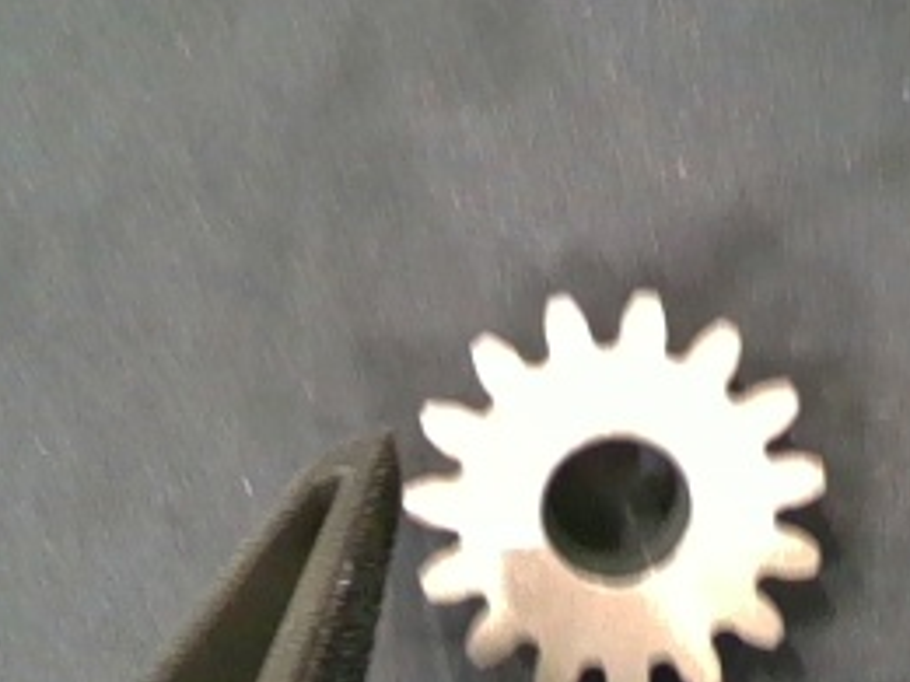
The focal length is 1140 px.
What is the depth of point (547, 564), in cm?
11.7
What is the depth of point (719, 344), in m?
0.117
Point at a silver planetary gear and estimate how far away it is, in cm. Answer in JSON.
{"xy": [614, 498], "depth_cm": 13.1}
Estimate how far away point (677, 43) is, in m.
0.131
